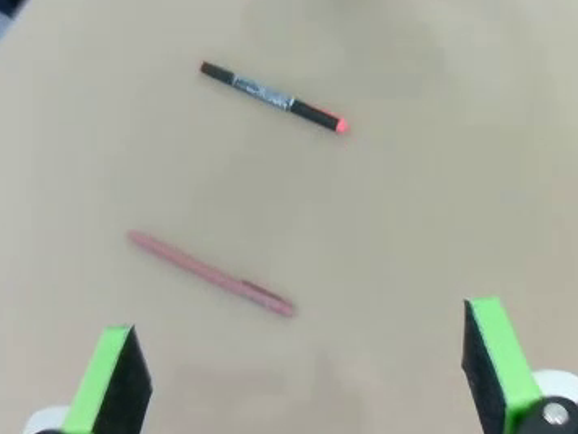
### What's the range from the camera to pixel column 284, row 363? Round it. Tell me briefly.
About 17 inches from the camera.

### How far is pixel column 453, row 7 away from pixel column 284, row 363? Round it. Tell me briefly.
Approximately 14 inches.

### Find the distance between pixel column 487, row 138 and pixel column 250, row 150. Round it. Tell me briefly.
Close to 8 inches.

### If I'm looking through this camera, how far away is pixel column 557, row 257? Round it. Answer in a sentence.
Its depth is about 18 inches.

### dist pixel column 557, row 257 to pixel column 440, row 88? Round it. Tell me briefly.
About 7 inches.

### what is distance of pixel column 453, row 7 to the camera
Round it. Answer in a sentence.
It's roughly 20 inches from the lens.

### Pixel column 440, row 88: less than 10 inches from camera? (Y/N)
N.

